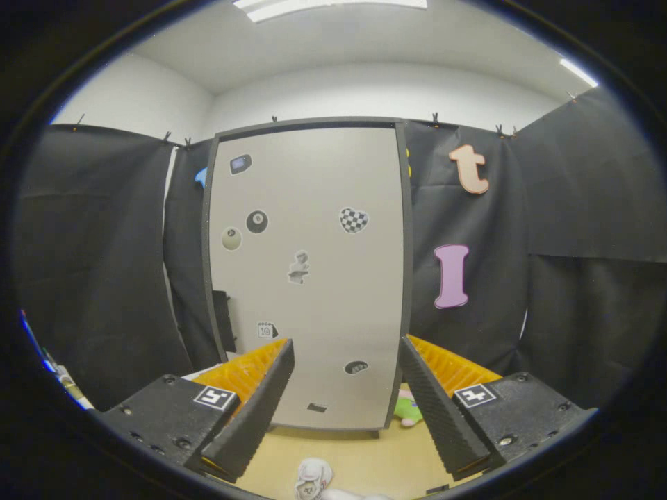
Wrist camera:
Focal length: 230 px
Need depth of pixel (266, 109) from the camera. Reply in plain English.
Close to 1180 mm.
Of the two, pixel (196, 231) and the shoe cabinet at pixel (312, 278), which one is farther back? Reply in plain English.
I'd go with pixel (196, 231).
I'd like to know the distance between the shoe cabinet at pixel (312, 278) and the dark handle at pixel (224, 319). Reply in plain English.
Looks like 202 mm.
Distance from camera to the dark handle at pixel (224, 319): does it exceed 150 mm?
Yes.
How far is pixel (157, 330) from me, looking through this camera? Reply in plain English.
About 843 mm.
